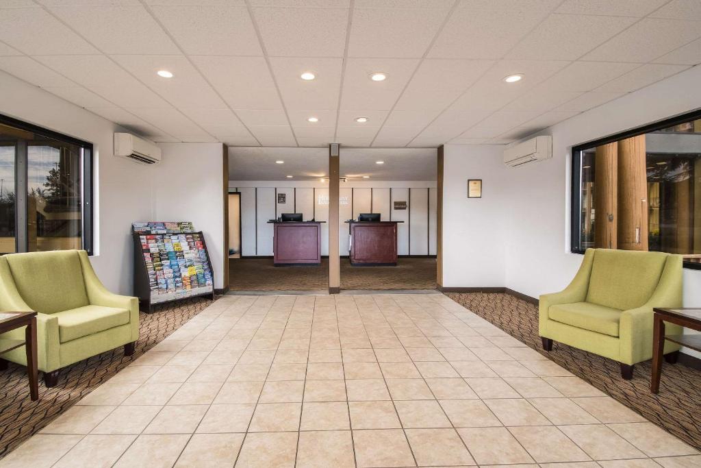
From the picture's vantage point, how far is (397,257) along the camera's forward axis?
11922 millimetres

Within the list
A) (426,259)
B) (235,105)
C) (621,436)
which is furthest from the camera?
(426,259)

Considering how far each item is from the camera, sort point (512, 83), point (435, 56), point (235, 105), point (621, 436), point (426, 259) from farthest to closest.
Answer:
point (426, 259) > point (235, 105) > point (512, 83) > point (435, 56) > point (621, 436)

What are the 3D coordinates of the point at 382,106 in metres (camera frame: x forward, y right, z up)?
(4.61, 0.41, 1.66)

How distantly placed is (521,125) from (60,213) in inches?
264

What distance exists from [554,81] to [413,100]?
4.97 feet

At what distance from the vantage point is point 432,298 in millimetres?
6422

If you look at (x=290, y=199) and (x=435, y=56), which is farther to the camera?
(x=290, y=199)

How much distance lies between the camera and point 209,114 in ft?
16.2

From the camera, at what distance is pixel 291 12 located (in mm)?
2557

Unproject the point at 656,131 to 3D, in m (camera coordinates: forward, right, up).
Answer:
(4.00, 3.45, 1.16)

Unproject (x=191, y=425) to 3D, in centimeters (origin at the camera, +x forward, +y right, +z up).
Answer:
(240, -108, -129)

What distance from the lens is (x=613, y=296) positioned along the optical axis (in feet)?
12.3

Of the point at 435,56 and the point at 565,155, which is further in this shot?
the point at 565,155

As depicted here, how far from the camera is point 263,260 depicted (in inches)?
489

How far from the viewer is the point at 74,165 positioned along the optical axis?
4.91 meters

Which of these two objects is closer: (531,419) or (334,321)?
(531,419)

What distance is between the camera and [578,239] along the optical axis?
5.30 meters

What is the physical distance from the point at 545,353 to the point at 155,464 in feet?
11.8

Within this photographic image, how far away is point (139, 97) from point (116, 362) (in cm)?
303

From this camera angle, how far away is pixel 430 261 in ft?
40.0

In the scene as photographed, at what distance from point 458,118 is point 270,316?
3.97m

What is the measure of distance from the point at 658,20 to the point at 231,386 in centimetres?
437
